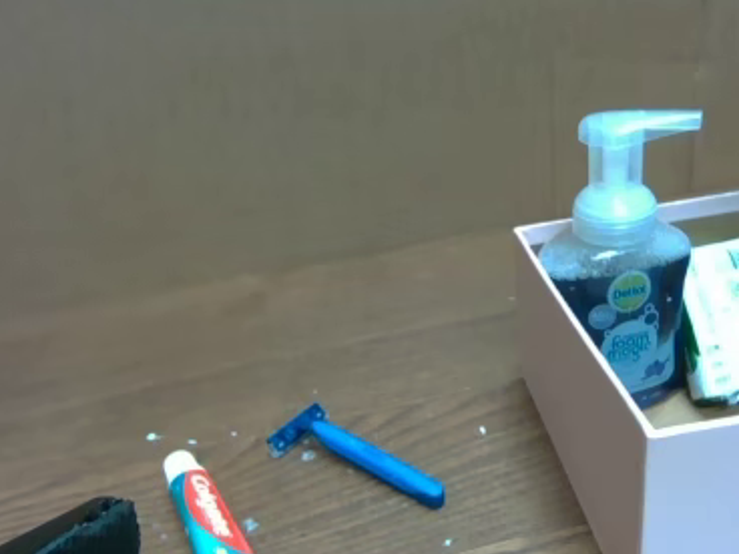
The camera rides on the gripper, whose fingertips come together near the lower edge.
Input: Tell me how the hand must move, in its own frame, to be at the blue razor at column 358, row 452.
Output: Left by 4.7 centimetres / down by 15.5 centimetres / forward by 21.3 centimetres.
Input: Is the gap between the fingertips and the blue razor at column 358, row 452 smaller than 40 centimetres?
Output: Yes.
